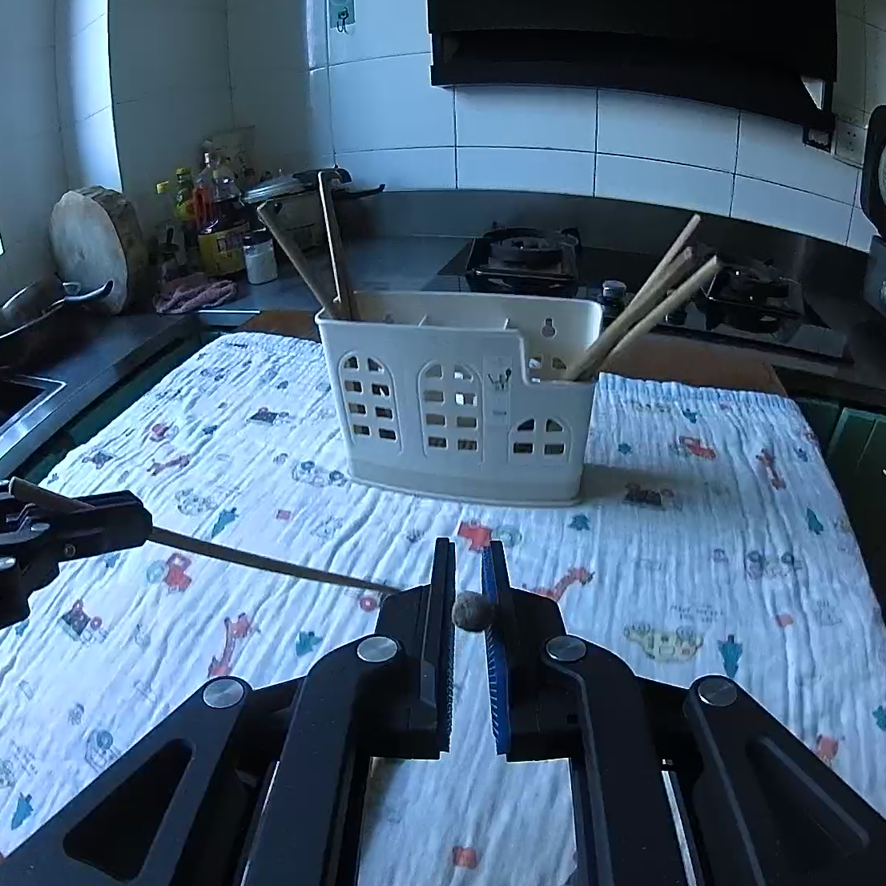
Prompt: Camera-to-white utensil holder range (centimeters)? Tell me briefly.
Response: Close to 33.5 centimetres.

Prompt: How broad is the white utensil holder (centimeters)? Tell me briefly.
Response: Somewhere near 18.6 centimetres.

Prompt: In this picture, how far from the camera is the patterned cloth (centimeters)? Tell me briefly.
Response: 32.6 centimetres or so.

